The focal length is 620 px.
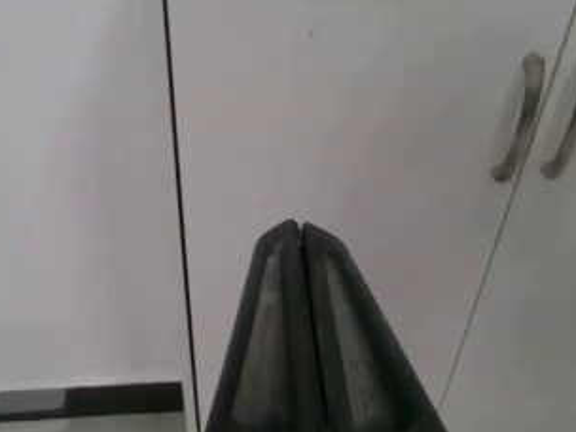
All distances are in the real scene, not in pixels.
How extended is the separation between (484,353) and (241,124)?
31.4cm

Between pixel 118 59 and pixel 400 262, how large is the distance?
0.322 m

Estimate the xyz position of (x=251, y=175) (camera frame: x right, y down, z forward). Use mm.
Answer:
(-24, -25, 390)

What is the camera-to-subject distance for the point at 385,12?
1.119 ft

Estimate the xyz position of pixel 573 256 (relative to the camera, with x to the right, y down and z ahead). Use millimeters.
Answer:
(215, 32, 480)

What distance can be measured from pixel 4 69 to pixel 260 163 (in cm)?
32.1

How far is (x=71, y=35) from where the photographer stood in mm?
558

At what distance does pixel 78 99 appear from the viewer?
0.595 meters

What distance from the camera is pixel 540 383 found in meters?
0.581

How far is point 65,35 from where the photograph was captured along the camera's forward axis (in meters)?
0.557

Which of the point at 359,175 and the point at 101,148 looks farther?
the point at 101,148

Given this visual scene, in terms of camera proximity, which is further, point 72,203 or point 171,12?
point 72,203

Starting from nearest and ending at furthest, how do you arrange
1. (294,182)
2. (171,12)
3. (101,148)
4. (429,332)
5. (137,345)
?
(171,12), (294,182), (429,332), (101,148), (137,345)

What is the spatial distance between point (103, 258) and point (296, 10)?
0.475 meters

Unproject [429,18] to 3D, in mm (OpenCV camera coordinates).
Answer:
(75, -106, 347)

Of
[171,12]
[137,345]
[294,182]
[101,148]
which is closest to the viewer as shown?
[171,12]

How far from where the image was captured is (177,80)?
0.343m

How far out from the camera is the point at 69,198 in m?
0.664

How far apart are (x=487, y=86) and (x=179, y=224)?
0.207m

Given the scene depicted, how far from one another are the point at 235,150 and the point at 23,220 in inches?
15.65

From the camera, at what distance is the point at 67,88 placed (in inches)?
23.10

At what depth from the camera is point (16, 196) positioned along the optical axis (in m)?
0.652
